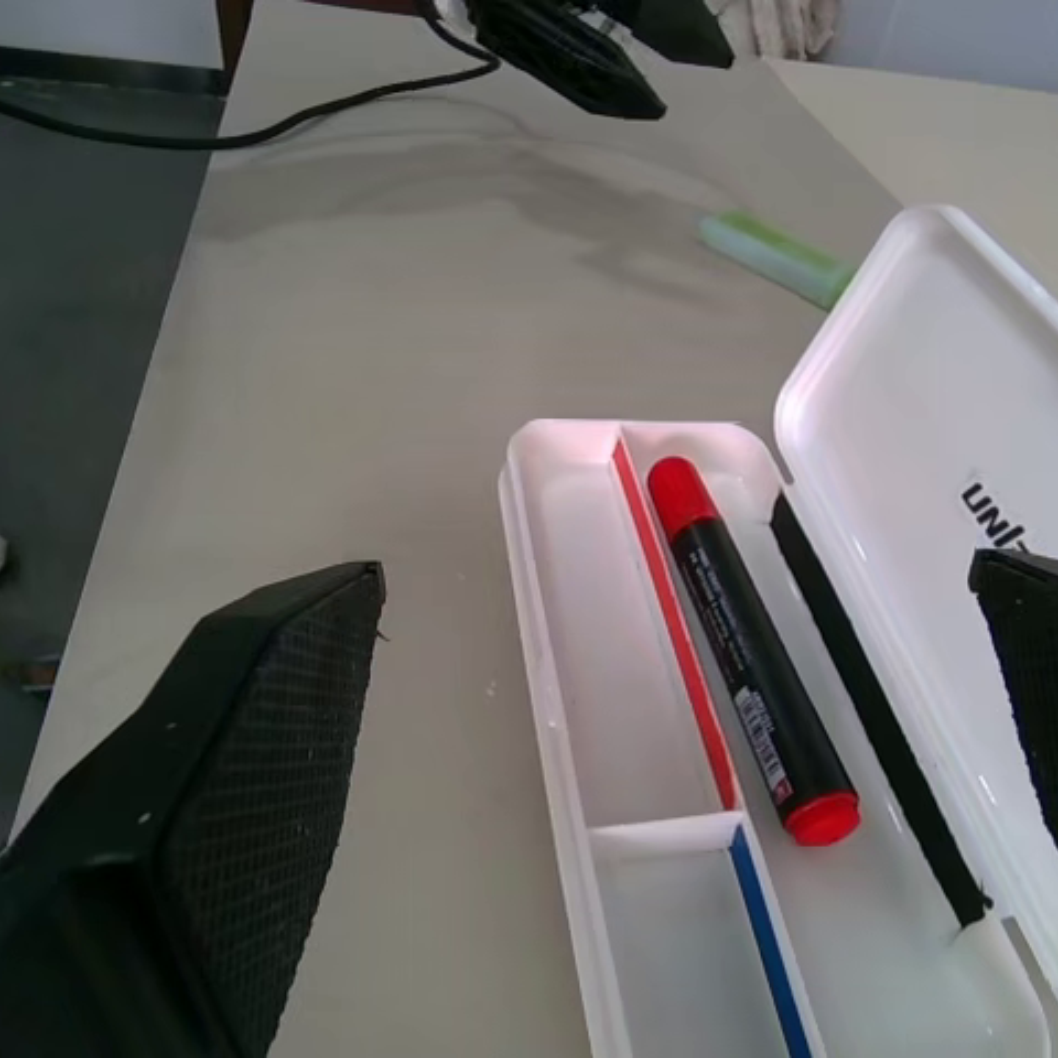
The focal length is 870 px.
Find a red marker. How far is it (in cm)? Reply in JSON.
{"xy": [812, 794], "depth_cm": 19.4}
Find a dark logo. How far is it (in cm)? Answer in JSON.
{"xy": [988, 523], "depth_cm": 21.5}
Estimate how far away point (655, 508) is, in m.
0.271
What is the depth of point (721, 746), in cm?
20.0
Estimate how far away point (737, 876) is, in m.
0.192
